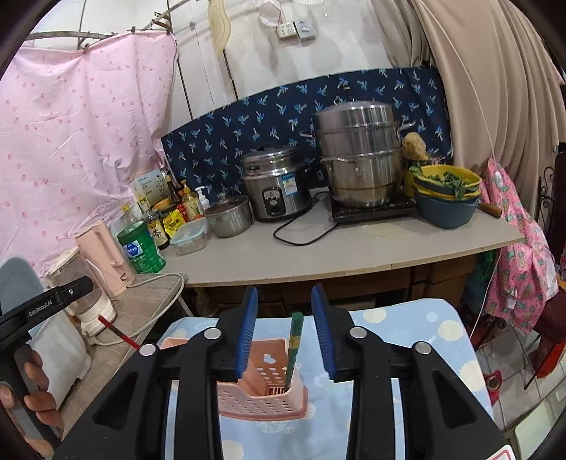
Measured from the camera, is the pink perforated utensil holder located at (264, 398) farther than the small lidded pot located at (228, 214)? No
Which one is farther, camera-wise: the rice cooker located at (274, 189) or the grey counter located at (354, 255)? The rice cooker
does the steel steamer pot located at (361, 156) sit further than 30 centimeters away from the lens Yes
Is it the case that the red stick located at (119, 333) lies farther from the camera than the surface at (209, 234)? No
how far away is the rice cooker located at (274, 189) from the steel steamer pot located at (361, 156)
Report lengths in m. 0.317 meters
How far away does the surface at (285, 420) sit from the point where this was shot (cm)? 24.4 centimeters
